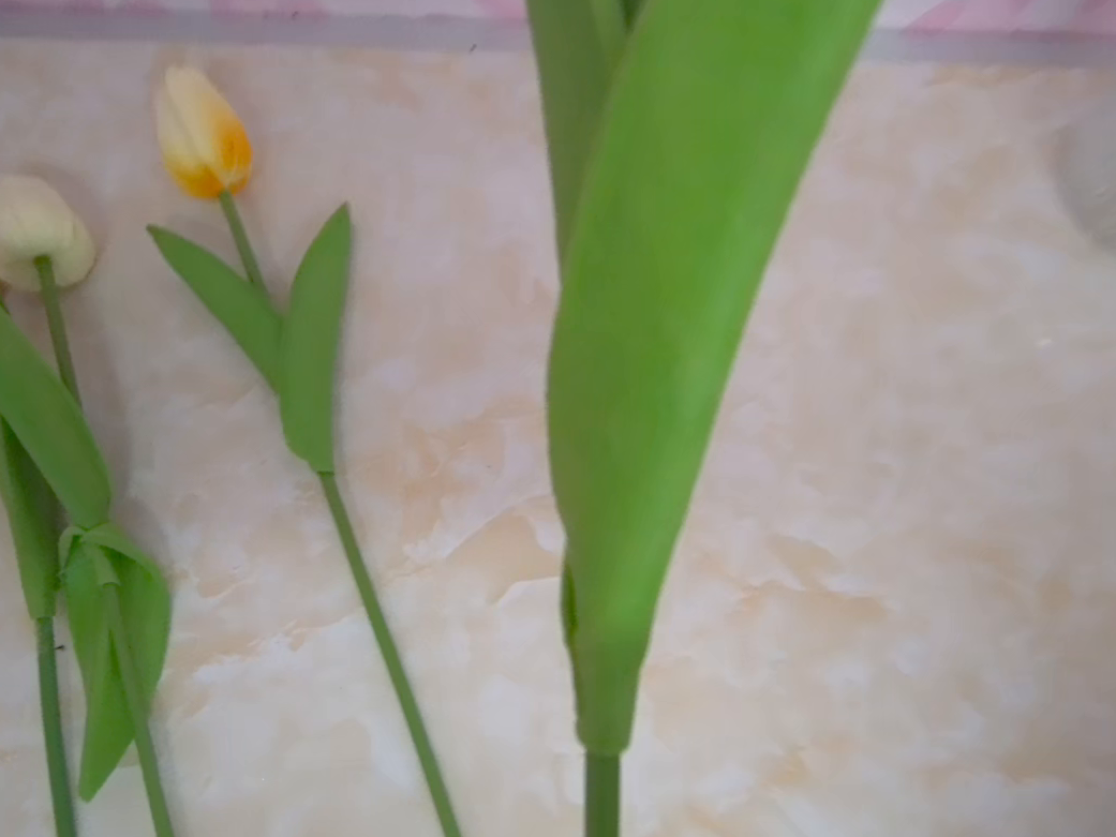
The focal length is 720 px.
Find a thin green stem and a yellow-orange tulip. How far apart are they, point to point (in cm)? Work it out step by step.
Thin green stem: at (397, 671), depth ≈ 25.3 cm
Yellow-orange tulip: at (204, 139), depth ≈ 27.5 cm
Offset in the image plane ≈ 20.2 cm
Depth offset = 27.5 − 25.3 = 2.2 cm
Distance = √(offset in the image plane² + depth offset²) = √(20.2² + 2.2²) = 20.3 cm
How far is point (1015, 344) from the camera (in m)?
0.31
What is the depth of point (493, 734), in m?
0.25
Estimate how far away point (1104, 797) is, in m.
0.26
